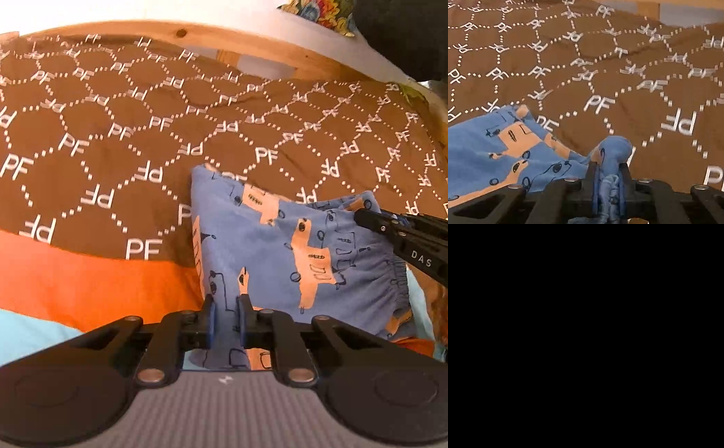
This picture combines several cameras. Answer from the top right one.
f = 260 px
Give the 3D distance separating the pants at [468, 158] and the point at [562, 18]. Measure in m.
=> About 0.399 meters
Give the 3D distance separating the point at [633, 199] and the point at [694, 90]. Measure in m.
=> About 0.230 meters
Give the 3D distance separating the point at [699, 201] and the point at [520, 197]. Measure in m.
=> About 0.061 meters
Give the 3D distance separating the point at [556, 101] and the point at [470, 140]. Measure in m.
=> About 0.139 meters
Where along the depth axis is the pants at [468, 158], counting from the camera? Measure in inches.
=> About 7.6 inches
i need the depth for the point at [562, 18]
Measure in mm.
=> About 514 millimeters
